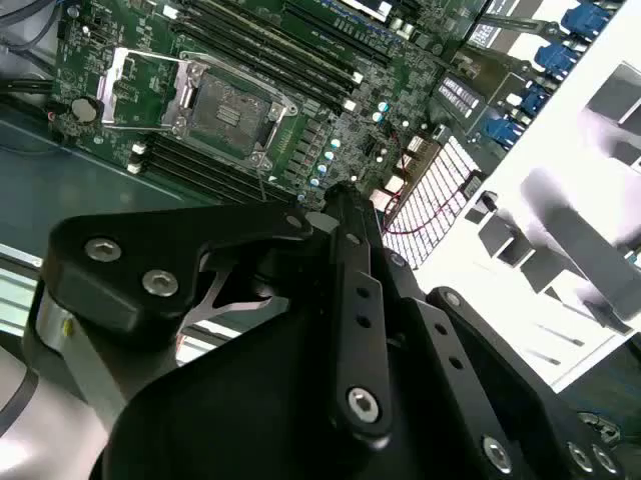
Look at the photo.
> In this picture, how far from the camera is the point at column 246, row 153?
35.2 cm
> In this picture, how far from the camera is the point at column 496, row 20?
26.8 cm
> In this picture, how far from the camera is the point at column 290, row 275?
11.3 cm
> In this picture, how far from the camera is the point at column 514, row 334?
48.7 cm
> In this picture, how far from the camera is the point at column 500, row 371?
10.1 cm
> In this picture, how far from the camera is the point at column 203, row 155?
35.6 cm
